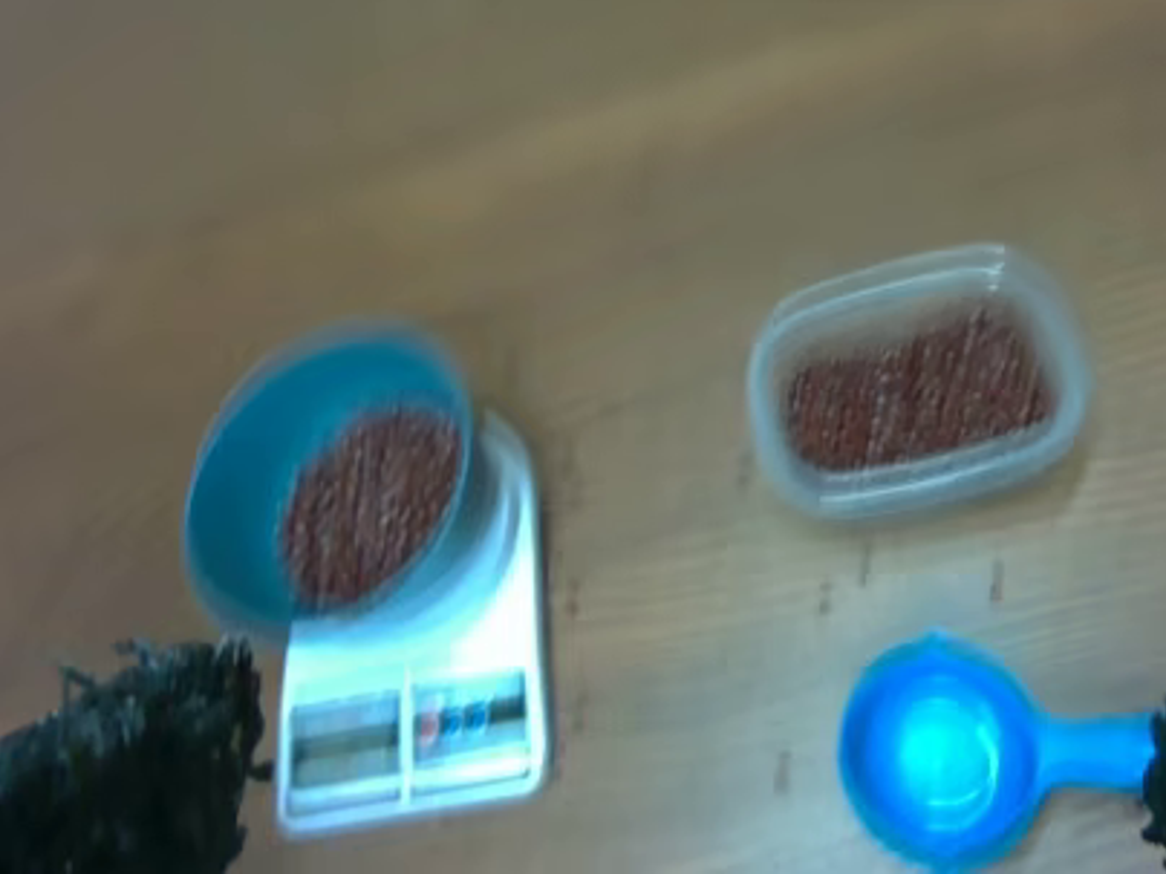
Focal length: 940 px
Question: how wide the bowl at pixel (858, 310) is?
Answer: 16.6cm

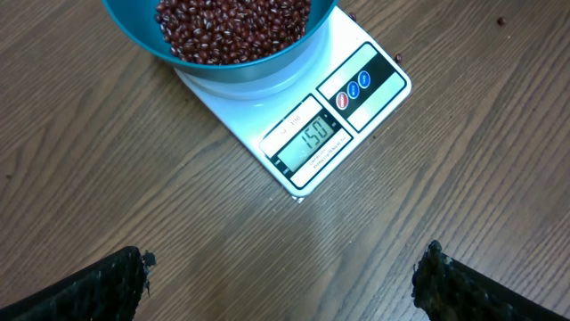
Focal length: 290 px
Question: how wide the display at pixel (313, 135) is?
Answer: 2.0cm

